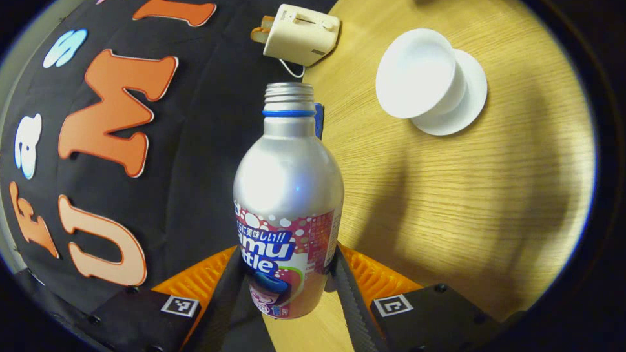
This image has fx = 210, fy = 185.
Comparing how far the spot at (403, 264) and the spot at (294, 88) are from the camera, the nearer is the spot at (294, 88).
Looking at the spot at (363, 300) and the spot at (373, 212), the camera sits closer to the spot at (363, 300).
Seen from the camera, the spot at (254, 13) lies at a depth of 0.410m.
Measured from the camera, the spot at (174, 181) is 0.426m away.
